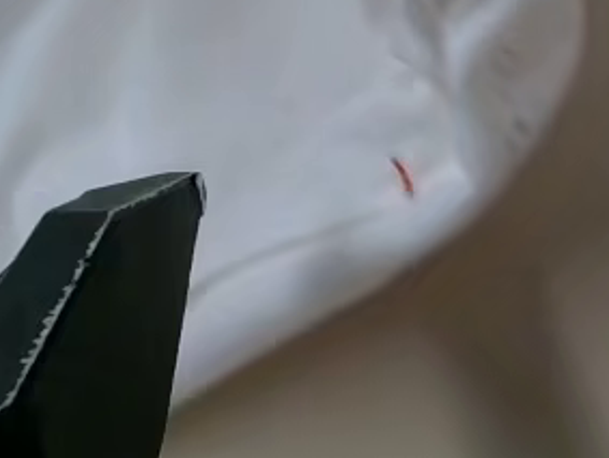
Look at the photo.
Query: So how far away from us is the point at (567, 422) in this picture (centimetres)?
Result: 12.9 cm.
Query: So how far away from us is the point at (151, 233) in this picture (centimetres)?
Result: 8.3 cm.
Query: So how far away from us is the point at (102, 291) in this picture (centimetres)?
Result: 7.0 cm.
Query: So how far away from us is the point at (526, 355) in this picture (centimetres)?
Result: 13.7 cm.
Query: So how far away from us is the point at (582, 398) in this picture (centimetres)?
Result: 12.9 cm.
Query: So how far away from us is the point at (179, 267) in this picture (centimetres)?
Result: 9.5 cm.
